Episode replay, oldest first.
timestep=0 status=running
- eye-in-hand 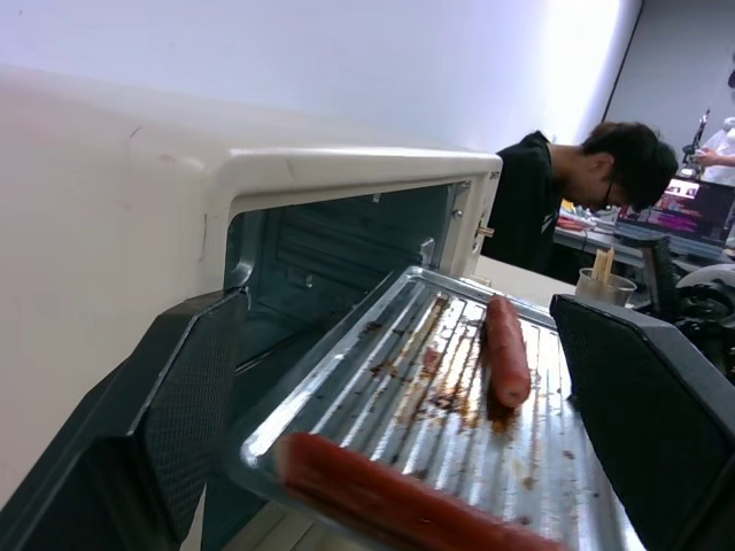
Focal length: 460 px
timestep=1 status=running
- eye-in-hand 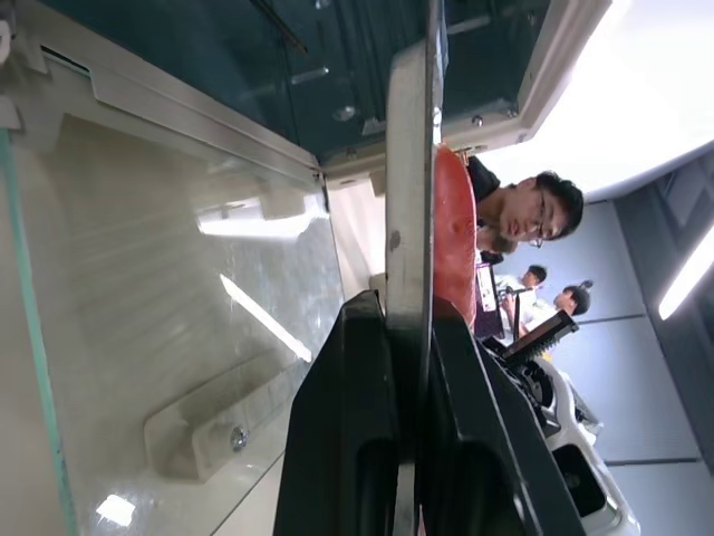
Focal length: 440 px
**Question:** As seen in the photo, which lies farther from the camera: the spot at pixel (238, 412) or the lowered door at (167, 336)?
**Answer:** The spot at pixel (238, 412).

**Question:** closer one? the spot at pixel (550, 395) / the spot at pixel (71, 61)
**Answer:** The spot at pixel (71, 61).

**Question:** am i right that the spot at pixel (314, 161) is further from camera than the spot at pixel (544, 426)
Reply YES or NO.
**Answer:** YES.

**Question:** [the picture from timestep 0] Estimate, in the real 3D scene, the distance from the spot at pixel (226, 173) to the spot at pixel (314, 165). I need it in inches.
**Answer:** 1.6 inches.

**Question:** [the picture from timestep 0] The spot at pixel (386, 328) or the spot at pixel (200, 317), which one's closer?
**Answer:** The spot at pixel (200, 317).

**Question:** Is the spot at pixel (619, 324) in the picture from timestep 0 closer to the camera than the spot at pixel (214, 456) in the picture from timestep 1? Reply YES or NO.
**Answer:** YES.

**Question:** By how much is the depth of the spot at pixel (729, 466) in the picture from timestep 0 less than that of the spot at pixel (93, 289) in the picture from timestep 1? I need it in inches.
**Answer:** 3.7 inches.

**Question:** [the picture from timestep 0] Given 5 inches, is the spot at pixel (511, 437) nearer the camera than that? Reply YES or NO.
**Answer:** NO.

